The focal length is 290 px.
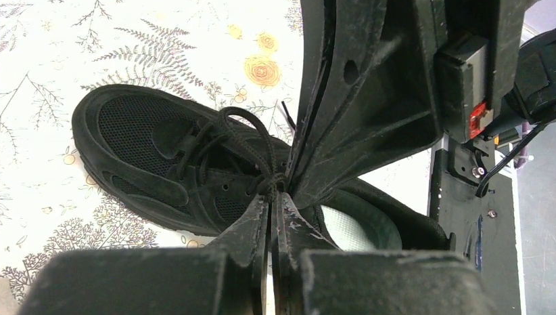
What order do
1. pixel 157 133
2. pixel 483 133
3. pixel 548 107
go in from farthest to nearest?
pixel 483 133 > pixel 548 107 > pixel 157 133

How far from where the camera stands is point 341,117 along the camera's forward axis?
0.371 feet

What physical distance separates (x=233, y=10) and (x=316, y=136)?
0.278 meters

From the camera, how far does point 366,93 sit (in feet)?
0.387

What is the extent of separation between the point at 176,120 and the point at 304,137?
10.8 cm

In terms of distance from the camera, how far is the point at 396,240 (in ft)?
0.734

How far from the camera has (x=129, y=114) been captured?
19.5 cm

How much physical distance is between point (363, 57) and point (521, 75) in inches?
12.94

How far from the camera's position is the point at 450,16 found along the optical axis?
0.329ft

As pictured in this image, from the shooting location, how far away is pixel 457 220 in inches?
13.38

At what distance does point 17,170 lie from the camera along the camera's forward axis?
21.8cm

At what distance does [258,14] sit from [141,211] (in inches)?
10.34

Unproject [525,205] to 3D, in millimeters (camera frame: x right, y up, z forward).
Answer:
(335, -65, 387)

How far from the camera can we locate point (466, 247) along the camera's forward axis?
0.332 metres

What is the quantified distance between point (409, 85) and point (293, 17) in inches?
11.54

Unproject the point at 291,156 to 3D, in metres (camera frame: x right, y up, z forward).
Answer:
(0.007, 0.000, 0.143)

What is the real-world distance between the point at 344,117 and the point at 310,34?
1.41 inches

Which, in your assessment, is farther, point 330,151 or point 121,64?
point 121,64

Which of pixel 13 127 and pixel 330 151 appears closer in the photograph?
pixel 330 151

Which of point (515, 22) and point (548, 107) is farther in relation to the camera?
point (548, 107)

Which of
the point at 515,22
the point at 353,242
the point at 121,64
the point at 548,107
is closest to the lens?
the point at 515,22

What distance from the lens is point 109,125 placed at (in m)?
0.191

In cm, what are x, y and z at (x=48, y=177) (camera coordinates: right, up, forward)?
(-17.8, -1.6, 22.3)
